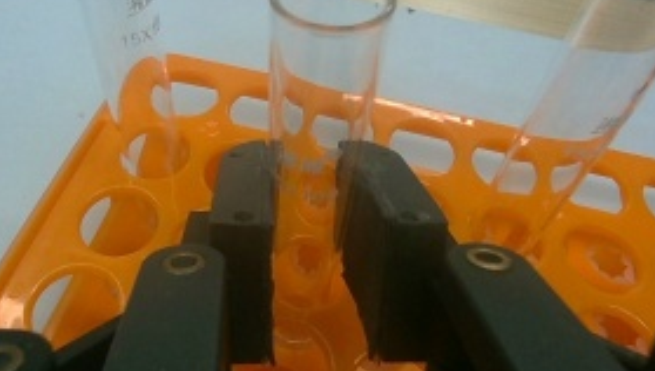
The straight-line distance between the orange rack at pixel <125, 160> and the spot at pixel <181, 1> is 149mm.
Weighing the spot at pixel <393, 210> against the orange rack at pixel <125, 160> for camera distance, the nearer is the spot at pixel <393, 210>.
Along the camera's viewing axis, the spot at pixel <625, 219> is 138mm out.
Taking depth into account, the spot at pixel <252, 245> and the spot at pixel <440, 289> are 29mm apart.
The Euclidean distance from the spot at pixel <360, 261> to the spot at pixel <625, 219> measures 86mm.
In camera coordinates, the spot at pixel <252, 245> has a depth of 76mm.
